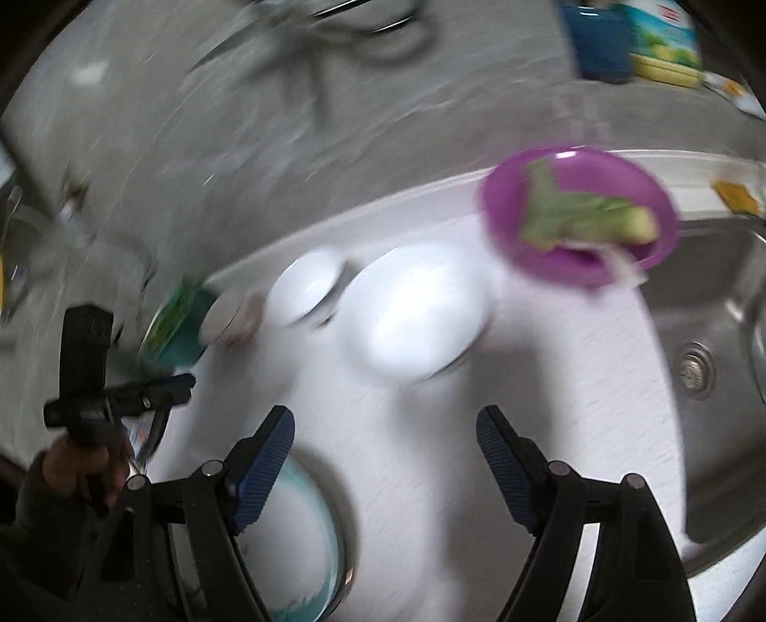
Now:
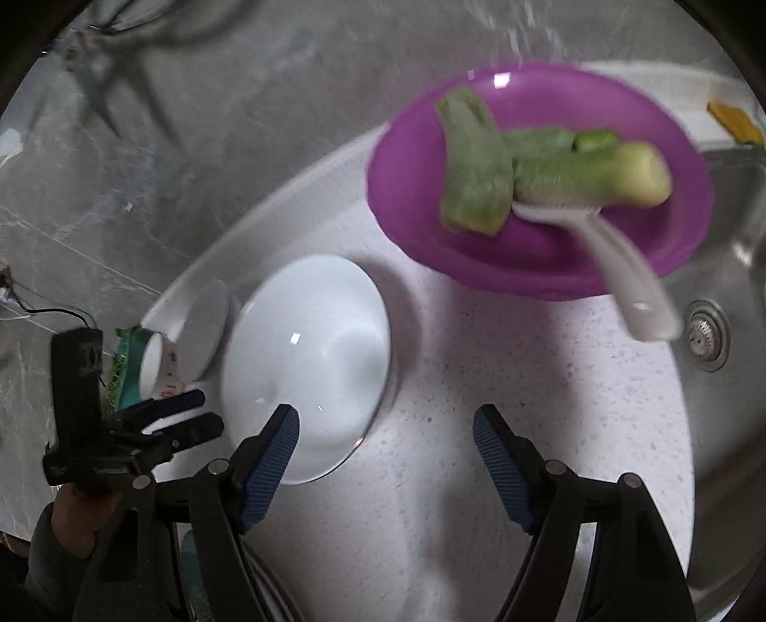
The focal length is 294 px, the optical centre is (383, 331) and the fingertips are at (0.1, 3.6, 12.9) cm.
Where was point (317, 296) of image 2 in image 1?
[428, 270]
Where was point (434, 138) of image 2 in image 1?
[517, 185]
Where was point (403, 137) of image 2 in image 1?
[498, 179]
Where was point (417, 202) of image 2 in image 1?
[502, 223]
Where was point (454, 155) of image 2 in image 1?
[528, 200]
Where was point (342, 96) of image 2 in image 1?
[457, 143]
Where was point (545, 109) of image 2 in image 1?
[588, 179]
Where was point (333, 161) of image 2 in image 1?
[439, 185]
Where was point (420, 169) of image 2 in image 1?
[508, 204]
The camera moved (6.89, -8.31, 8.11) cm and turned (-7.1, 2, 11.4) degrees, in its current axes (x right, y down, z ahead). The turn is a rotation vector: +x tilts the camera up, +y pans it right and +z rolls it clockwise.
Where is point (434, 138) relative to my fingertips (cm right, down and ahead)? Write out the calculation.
Match in image 1: (517, 185)
Lens distortion: too large to triangulate
Depth by eye ≈ 18.9 cm
Right of the camera ≈ 4.0 cm
Down from the camera ≈ -15.0 cm
From the fingertips = (right, down, depth) - fingertips = (4.0, -15.0, 18.9) - (0.1, 3.6, 12.9) = (3.9, -18.6, 6.0) cm
Between the fingers? no
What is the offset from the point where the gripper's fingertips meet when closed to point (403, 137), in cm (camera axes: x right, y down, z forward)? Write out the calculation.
Match in image 1: (498, 179)
Lens distortion: too large to triangulate
Depth by eye ≈ 19.1 cm
Right of the camera ≈ 1.6 cm
Down from the camera ≈ -15.1 cm
From the fingertips = (right, down, depth) - fingertips = (1.6, -15.1, 19.1) - (0.1, 3.6, 12.9) = (1.5, -18.7, 6.2) cm
Between the fingers? no
